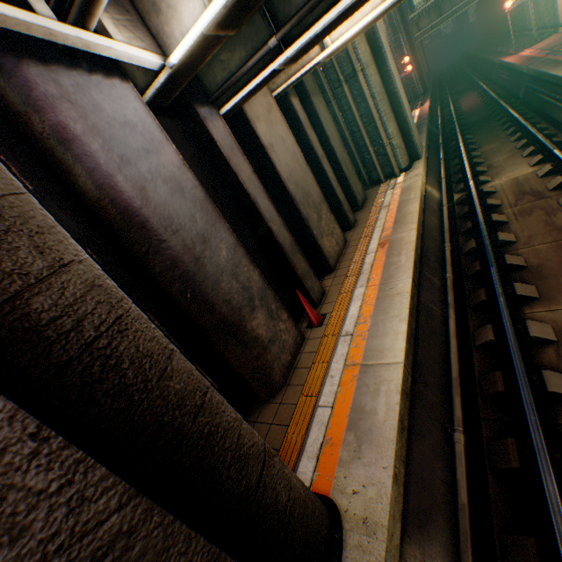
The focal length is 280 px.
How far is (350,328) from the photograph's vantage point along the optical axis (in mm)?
5031

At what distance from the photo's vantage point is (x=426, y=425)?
379 cm

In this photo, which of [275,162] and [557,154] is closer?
[275,162]

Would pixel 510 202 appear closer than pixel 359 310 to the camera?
No

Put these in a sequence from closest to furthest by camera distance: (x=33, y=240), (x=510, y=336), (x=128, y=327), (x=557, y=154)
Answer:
1. (x=33, y=240)
2. (x=128, y=327)
3. (x=510, y=336)
4. (x=557, y=154)

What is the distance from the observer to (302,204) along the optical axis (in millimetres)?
6633

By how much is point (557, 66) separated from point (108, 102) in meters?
16.6

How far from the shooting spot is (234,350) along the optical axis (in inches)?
168

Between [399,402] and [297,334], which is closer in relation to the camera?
[399,402]

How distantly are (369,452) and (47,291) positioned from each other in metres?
3.38

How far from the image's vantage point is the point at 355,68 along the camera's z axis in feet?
29.8

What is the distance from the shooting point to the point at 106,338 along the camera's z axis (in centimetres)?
154

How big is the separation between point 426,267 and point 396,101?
7243 mm

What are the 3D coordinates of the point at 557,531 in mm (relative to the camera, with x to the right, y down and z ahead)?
(2549, 2314, 2594)

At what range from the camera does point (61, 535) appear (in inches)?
37.6

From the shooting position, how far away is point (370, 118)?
10.1 metres

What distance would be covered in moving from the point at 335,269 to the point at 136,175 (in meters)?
5.01

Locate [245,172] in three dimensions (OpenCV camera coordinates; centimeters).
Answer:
(-66, -200, 518)

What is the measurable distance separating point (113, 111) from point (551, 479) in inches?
250

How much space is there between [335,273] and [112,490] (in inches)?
250

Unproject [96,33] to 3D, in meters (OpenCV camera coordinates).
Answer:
(-2.29, -3.06, 3.48)

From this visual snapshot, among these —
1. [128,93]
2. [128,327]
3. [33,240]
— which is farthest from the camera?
[128,93]

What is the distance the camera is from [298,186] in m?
6.65
